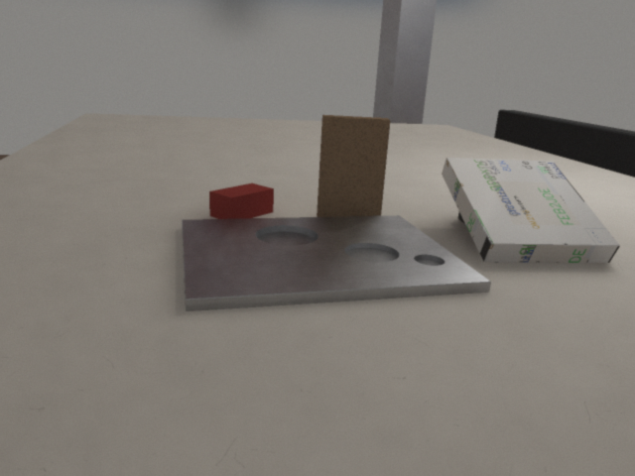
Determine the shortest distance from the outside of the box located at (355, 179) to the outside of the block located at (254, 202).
45 millimetres
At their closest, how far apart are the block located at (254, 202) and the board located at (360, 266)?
12 millimetres
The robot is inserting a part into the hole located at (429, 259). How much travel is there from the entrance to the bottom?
4 millimetres
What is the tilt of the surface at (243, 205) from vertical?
0 deg
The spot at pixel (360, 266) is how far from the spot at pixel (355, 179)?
146 millimetres
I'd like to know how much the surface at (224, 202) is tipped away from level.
90 deg
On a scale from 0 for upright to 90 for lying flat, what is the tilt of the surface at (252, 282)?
90 deg
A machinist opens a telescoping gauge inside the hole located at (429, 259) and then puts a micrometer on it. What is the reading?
24 millimetres
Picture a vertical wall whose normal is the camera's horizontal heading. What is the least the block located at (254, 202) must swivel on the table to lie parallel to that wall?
51 deg
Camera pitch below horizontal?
19 deg
